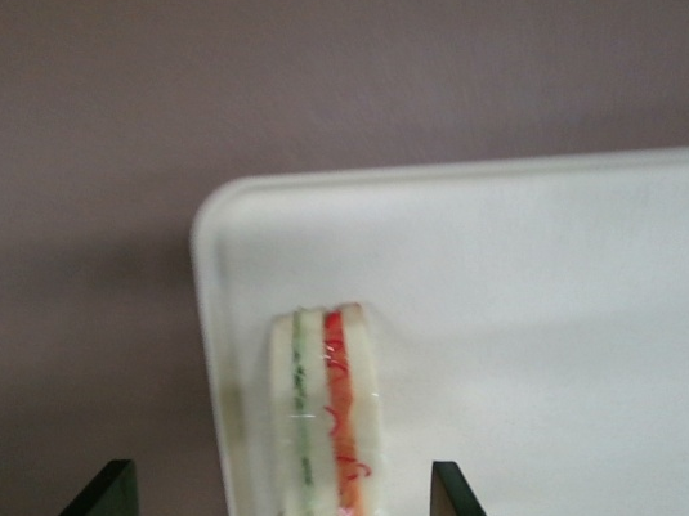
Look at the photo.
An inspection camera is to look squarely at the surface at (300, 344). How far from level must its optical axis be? 29°.
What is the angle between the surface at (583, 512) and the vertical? 89°.
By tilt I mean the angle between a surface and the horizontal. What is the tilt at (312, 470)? 37°.
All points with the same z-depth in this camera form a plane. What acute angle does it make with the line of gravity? 81°.
